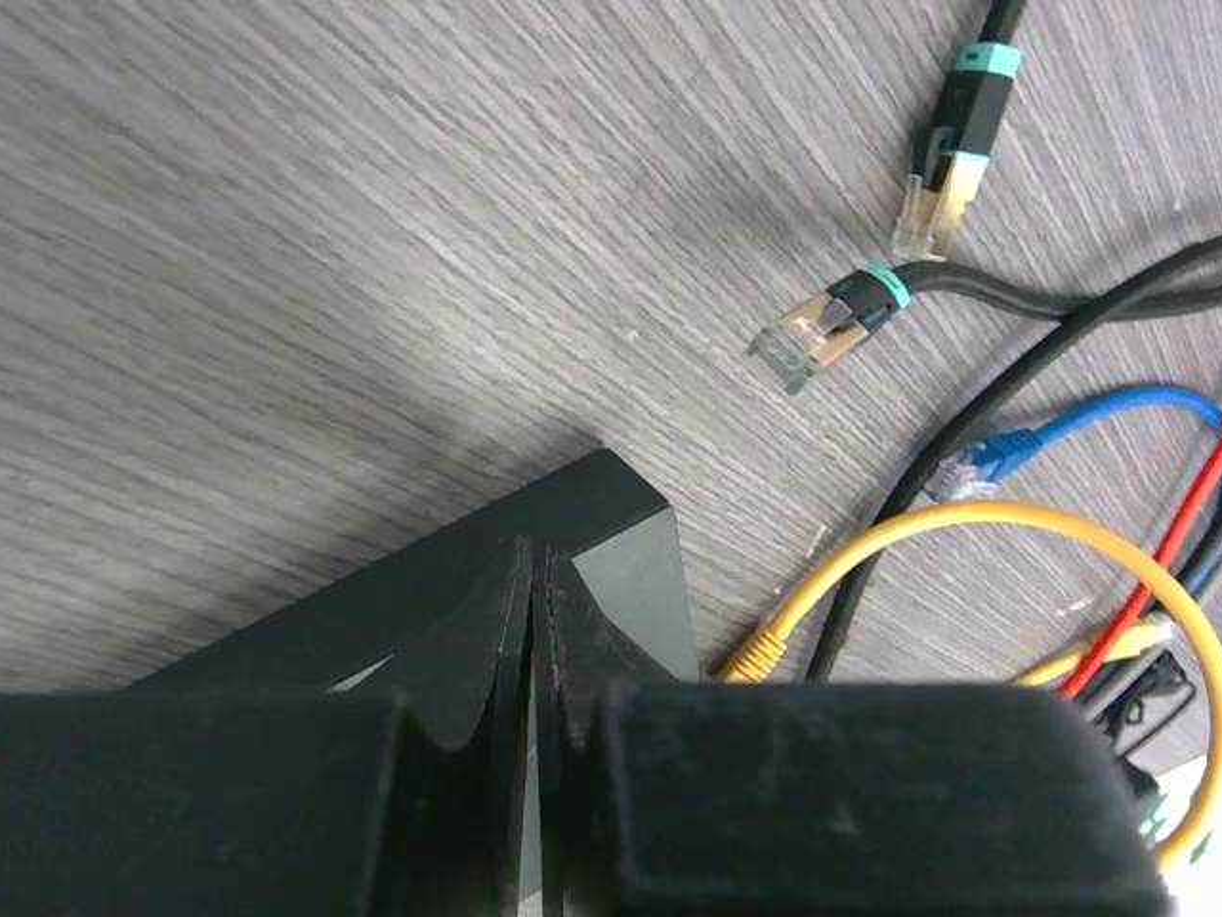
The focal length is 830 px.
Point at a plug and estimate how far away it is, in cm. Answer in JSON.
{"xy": [833, 319], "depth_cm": 14.5}
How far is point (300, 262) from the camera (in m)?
0.131
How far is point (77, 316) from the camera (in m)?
0.120
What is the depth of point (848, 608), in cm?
24.7
